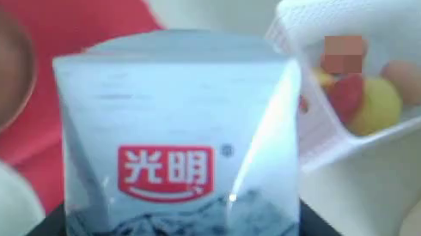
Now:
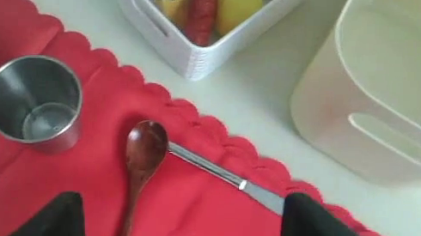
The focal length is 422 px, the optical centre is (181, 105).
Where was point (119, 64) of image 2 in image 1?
hidden
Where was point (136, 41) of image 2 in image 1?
hidden
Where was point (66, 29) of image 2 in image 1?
hidden
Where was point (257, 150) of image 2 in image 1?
out of view
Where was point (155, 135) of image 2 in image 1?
hidden
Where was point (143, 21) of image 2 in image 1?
hidden
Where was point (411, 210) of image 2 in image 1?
out of view
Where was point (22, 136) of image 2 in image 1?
hidden
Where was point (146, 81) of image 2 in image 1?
hidden
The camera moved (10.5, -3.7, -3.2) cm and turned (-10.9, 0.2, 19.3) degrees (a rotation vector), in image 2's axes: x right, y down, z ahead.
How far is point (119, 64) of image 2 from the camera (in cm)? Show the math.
Match in image 1: hidden, so can't triangulate
Estimated depth ~ 45.8 cm
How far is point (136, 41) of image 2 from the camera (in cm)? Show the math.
Match in image 1: hidden, so can't triangulate
Estimated depth ~ 47.0 cm
